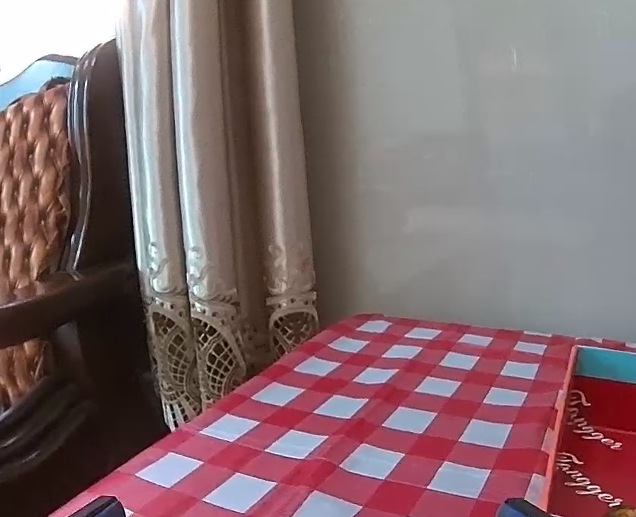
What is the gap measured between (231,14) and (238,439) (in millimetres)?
490

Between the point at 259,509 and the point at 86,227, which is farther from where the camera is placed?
the point at 86,227

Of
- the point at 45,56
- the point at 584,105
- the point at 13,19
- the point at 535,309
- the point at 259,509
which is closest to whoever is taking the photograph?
the point at 259,509

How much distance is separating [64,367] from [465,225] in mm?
542

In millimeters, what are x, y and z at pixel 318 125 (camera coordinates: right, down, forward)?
(1, -170, 703)

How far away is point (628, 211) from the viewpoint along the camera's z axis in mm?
540

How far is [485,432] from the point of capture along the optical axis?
35.8 cm

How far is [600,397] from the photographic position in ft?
1.13

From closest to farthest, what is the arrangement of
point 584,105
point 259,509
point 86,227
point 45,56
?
point 259,509 → point 584,105 → point 86,227 → point 45,56

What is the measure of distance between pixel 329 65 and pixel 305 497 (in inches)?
21.40

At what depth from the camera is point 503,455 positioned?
327 mm

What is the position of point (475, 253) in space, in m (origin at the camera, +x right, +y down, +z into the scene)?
(0.181, -0.009, 0.632)

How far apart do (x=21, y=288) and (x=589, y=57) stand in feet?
2.51

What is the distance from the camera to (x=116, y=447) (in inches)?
27.36

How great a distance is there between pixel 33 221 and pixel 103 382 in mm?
256

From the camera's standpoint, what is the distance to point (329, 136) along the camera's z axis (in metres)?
0.70

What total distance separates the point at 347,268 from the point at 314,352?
20.1 cm

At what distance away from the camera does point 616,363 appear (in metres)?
0.34

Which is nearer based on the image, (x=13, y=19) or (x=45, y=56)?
(x=45, y=56)

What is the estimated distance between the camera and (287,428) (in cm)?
38.2

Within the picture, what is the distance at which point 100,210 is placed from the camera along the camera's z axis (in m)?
0.72

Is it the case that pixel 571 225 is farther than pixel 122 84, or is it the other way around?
pixel 122 84

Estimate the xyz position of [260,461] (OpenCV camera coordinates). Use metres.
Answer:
(-0.037, 0.128, 0.338)
